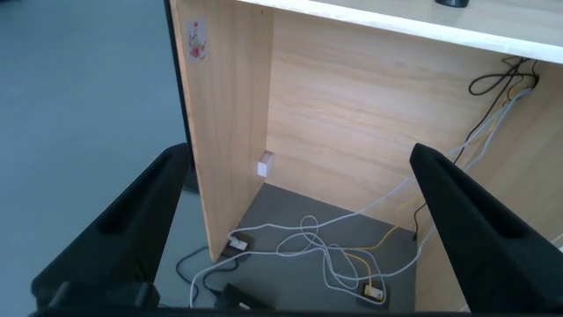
* **depth of the surface at x=335, y=276:** 4 feet
* **the surface at x=327, y=293 range from camera:** 4 feet
* **camera depth of the surface at x=212, y=164:** 3 feet
* **depth reading for the surface at x=56, y=97:** 6 feet
* **the surface at x=360, y=198 depth (from camera):** 4 feet
* **the surface at x=345, y=155 depth estimate:** 4 feet
